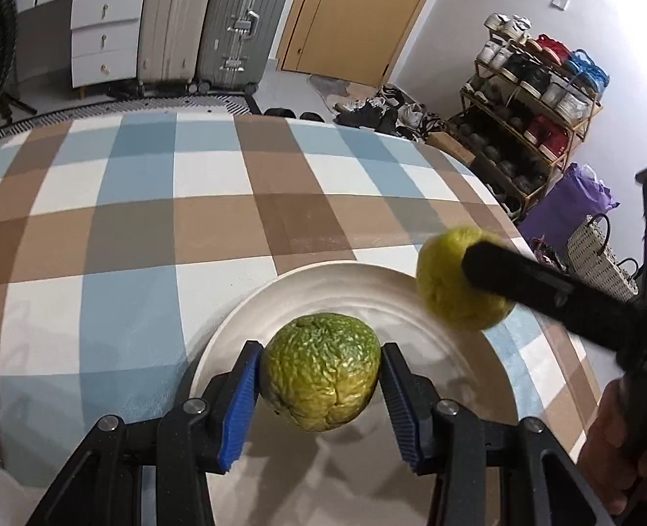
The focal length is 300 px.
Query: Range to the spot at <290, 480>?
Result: ~11.6 cm
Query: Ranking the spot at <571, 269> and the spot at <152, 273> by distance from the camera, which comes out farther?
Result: The spot at <571, 269>
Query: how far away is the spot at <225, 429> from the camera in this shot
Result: ~6.9 cm
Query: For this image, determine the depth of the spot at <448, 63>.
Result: ~158.8 cm
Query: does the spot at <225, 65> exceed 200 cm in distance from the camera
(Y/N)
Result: N
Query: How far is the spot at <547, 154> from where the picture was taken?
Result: ~100.4 cm
